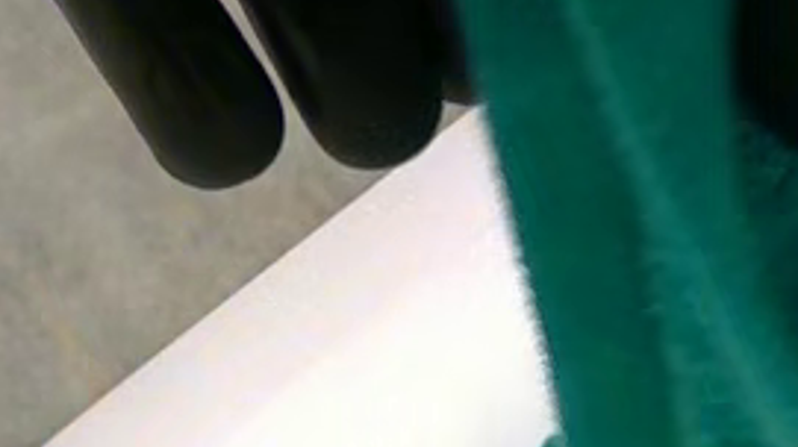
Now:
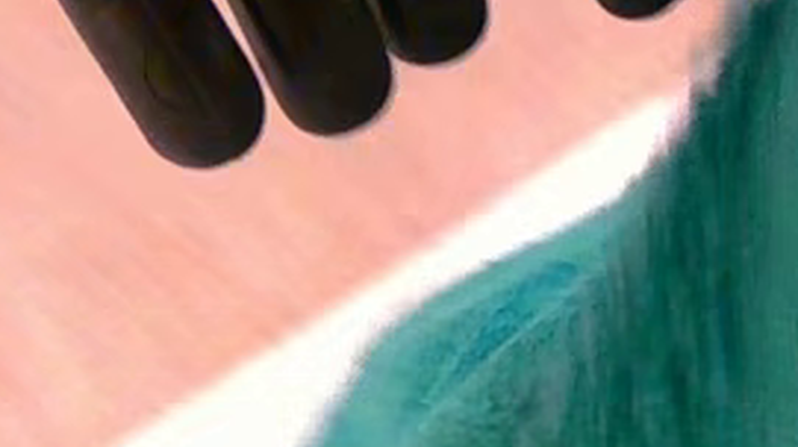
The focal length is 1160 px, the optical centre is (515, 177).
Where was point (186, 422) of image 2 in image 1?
[243, 292]
